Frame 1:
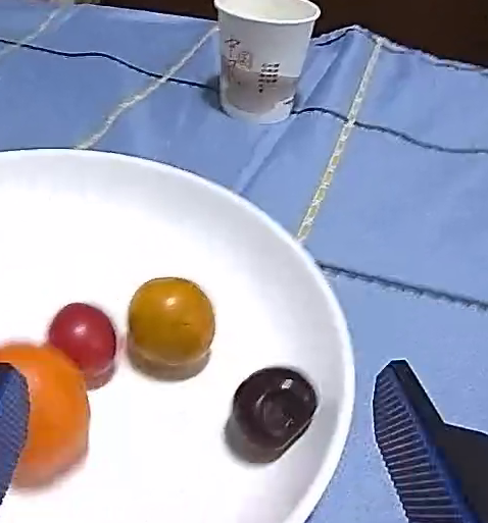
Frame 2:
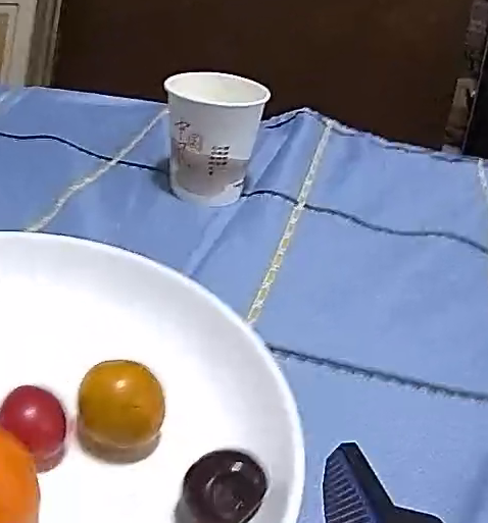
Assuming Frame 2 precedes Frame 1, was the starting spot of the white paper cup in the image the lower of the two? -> yes
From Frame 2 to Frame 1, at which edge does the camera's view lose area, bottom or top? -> top
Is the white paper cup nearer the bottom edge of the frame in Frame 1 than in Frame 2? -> no
